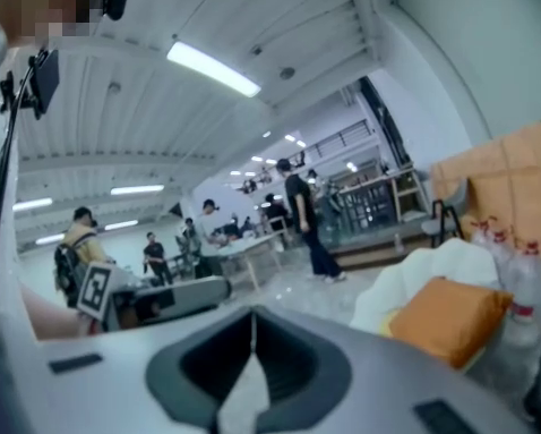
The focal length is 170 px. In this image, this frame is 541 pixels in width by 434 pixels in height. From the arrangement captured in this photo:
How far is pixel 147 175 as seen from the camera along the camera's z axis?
10.753ft

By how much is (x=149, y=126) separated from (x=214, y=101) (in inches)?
40.42

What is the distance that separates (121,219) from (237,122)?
416.8cm

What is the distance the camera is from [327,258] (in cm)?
202.9

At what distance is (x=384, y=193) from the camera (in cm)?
273.9

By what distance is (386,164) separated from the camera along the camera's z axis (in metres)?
5.941

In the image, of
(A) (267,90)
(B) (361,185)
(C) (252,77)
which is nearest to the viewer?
(C) (252,77)

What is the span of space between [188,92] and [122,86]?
807 mm

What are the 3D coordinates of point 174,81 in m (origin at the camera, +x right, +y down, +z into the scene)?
(-1.067, -1.606, 1.502)

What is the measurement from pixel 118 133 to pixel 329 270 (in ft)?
11.365

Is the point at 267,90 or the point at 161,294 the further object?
the point at 267,90

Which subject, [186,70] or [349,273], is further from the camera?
[349,273]

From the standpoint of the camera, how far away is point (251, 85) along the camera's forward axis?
1722 mm

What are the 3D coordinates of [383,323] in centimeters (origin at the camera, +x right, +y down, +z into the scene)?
(64.3, 58.2, 77.7)

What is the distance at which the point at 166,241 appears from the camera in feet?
13.933

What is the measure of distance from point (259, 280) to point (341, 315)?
180.6cm

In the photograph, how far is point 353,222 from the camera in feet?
10.419

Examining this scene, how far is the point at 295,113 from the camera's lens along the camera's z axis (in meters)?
2.782

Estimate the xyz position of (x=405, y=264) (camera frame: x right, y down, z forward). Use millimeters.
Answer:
(864, 290, 924)

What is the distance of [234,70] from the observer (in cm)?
143.0

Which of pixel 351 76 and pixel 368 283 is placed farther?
pixel 351 76

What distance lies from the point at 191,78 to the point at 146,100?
2.044 ft

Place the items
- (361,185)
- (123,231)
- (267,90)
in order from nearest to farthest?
(267,90) → (361,185) → (123,231)
